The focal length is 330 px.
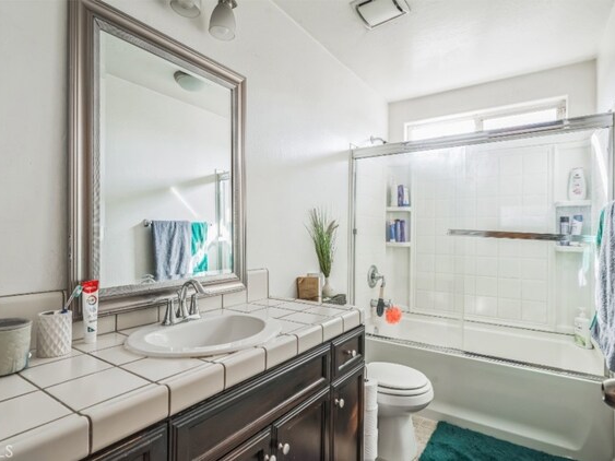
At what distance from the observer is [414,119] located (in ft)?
10.6

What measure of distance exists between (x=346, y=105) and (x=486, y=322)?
1.97 meters

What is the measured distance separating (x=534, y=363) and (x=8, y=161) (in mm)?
2709

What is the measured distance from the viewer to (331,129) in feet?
7.87

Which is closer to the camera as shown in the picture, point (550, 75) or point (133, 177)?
point (133, 177)

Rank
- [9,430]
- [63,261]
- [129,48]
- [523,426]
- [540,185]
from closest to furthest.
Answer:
[9,430]
[63,261]
[129,48]
[523,426]
[540,185]

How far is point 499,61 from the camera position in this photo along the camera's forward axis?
2515 millimetres

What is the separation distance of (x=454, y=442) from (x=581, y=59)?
9.23 ft

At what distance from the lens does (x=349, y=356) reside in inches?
55.4

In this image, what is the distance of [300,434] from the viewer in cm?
112

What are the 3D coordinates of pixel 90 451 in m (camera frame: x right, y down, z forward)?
(-0.38, 0.39, 0.58)

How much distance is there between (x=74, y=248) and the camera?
1.01 meters

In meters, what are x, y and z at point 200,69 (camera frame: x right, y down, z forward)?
(-0.46, -0.70, 1.44)

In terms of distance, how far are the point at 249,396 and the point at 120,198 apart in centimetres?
79

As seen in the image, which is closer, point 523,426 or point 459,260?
point 523,426

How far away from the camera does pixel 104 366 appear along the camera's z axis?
0.82 metres

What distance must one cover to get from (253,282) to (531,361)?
6.08ft

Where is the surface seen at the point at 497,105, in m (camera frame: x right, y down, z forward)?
(1.61, -1.06, 2.85)

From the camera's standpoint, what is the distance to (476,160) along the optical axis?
2476 mm

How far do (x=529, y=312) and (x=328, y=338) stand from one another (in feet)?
6.41

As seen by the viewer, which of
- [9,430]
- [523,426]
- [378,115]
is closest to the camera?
[9,430]

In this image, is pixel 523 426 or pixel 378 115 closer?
pixel 523 426

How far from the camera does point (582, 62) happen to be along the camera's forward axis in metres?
2.53
